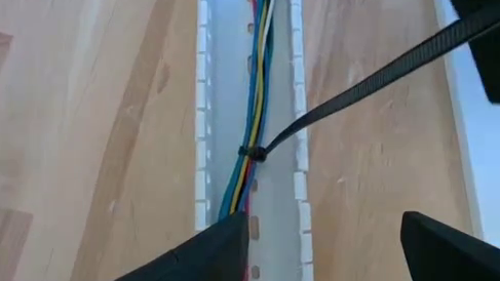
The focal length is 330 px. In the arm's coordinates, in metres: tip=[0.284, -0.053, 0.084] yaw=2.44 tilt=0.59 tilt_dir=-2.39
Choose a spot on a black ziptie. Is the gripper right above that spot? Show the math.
Black ziptie: at (254, 153)
Spot straight below the gripper: (297, 241)
Gap right in the image ≈ -0.026 m
Gap up in the image ≈ 0.051 m
Image right, in the arm's axes = (cos(yaw), sin(yaw)) = (cos(2.44), sin(2.44)) = (-0.764, 0.645)
Image up, in the arm's axes = (-sin(yaw), cos(yaw)) = (-0.645, -0.764)
Move = gap right * image right + gap up * image up = -0.026 * (-0.764, 0.645) + 0.051 * (-0.645, -0.764) = (-0.013, -0.056) m
Goal = tip + move = (0.284, -0.053) + (-0.013, -0.056) = (0.271, -0.109) m
Length of the move = sqrt((-0.013)^2 + (-0.056)^2) = 0.057 m
Lined up (within 0.02 m)? 0.057 >= 0.02, so no
